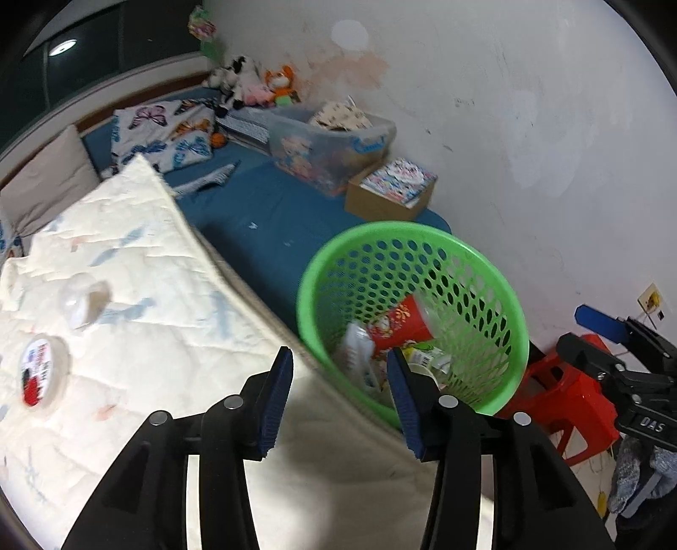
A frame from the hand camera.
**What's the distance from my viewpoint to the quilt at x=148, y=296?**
19.2 centimetres

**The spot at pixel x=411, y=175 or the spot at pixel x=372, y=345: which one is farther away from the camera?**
The spot at pixel x=411, y=175

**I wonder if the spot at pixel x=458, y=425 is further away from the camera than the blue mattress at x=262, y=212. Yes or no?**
No

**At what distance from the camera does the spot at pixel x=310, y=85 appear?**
91.3 centimetres

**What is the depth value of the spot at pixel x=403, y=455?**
14.0 centimetres

